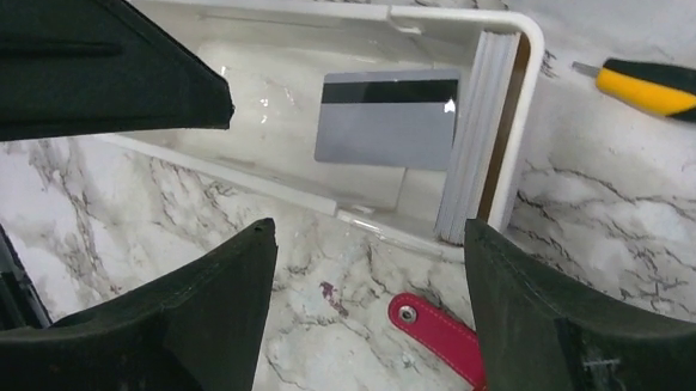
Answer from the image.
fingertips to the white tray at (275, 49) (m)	0.20
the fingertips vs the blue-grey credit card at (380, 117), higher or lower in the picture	lower
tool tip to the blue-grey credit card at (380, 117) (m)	0.13
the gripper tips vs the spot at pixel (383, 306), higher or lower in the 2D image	higher
